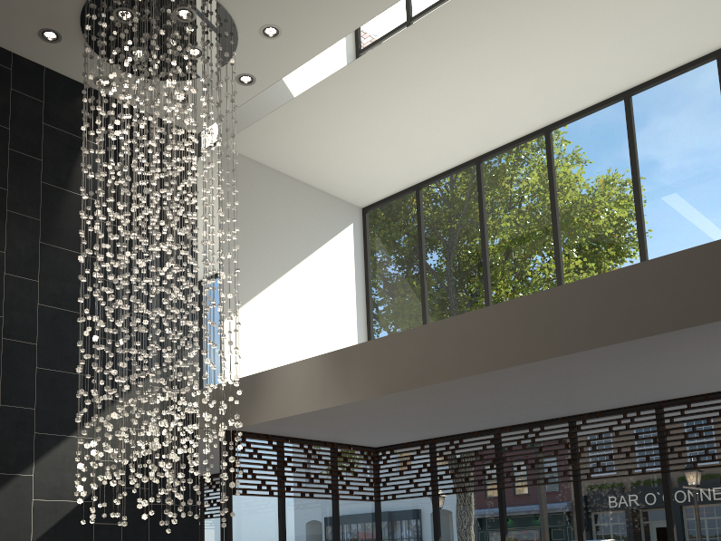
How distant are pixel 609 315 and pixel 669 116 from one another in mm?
3426

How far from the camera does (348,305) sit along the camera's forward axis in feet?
32.0

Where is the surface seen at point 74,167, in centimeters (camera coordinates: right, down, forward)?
(-261, -92, 739)

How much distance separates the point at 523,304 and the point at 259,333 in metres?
3.60

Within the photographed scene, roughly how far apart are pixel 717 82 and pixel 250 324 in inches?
197

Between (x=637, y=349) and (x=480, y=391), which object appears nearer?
(x=637, y=349)

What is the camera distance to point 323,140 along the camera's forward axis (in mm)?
8887

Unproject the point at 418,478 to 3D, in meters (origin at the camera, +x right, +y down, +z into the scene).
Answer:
(0.68, 2.35, 8.70)

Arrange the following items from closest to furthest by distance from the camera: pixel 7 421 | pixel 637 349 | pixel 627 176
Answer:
pixel 637 349 → pixel 7 421 → pixel 627 176

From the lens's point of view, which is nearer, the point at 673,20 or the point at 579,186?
the point at 673,20

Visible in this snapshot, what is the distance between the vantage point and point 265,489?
7.78 metres

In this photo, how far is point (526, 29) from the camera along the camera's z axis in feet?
24.2

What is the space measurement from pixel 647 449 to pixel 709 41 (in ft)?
12.1

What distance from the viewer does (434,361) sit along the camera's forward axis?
616 cm

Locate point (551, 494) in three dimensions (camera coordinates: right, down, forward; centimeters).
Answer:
(193, 223, 766)

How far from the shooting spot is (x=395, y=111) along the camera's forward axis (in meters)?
8.46

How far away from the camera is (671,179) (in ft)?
25.5

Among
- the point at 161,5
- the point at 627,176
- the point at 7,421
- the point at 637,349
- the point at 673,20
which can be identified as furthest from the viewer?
the point at 627,176

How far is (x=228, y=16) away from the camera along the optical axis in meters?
7.01

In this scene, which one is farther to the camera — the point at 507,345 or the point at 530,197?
the point at 530,197

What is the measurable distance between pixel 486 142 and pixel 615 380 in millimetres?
3705

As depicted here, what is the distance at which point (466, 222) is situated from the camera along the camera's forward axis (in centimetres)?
930

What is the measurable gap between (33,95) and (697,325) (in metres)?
5.82
